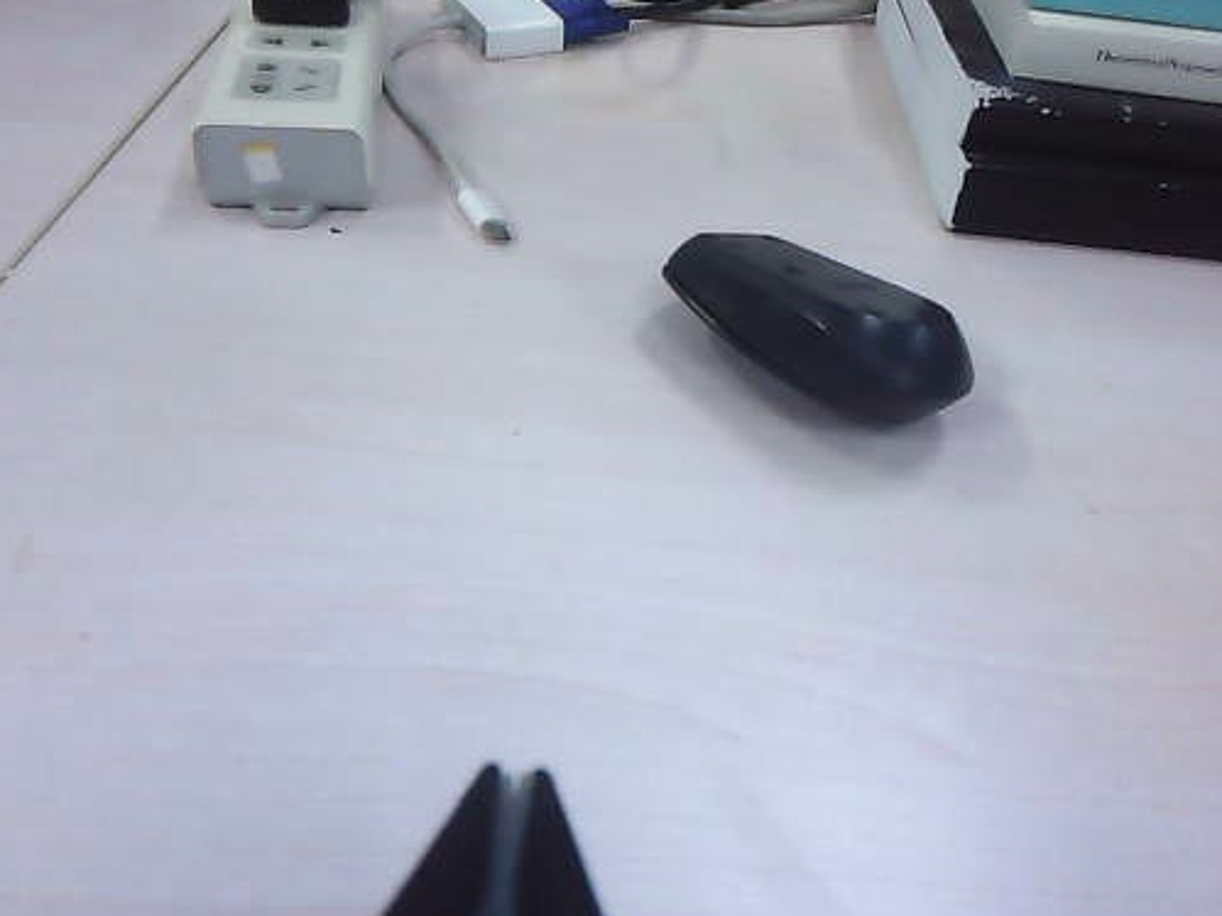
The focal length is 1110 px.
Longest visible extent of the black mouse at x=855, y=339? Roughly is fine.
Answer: 97 mm
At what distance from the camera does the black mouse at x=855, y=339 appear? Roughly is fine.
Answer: 302 mm
